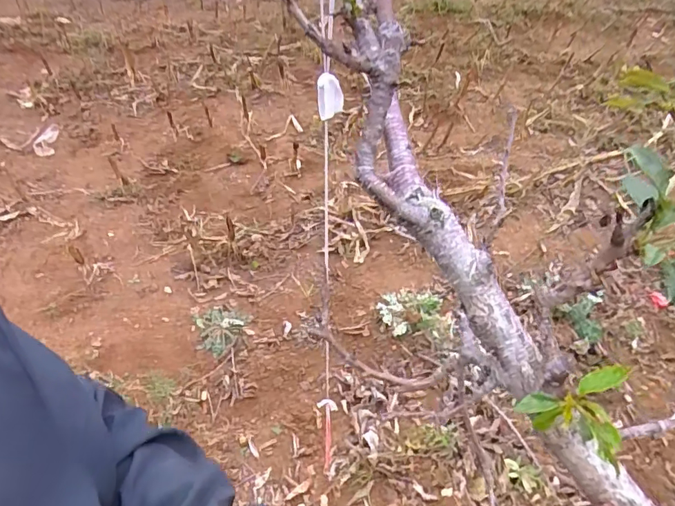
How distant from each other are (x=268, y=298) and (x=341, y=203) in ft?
1.88

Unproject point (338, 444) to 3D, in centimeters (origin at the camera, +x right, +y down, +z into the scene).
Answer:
(0.3, 58.4, 145.3)

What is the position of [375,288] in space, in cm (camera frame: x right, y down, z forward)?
(15.7, 14.9, 199.1)

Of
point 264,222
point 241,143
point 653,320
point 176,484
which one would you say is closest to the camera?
point 176,484

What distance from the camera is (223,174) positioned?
2.42 metres

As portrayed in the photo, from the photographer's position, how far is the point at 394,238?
211.9 centimetres

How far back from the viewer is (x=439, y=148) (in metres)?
2.63

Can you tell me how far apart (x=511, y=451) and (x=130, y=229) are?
1.82m

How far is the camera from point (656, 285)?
193.0 cm

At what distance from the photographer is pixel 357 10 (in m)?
0.65

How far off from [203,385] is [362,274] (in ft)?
2.52

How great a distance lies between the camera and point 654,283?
6.343 ft

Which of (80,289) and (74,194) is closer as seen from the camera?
(80,289)

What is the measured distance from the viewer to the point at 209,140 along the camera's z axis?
8.781 feet

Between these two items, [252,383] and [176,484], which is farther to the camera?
[252,383]

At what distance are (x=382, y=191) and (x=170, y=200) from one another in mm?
2062

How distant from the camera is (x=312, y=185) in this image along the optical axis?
2460 mm

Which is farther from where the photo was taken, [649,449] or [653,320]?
[653,320]

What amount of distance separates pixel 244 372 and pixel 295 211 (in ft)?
2.63

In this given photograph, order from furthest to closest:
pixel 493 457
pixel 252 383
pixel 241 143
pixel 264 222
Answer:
pixel 241 143 → pixel 264 222 → pixel 252 383 → pixel 493 457

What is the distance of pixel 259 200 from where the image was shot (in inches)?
89.02

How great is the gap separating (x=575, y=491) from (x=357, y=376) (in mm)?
714

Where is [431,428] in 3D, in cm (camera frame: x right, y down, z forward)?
(28.8, 53.7, 145.6)
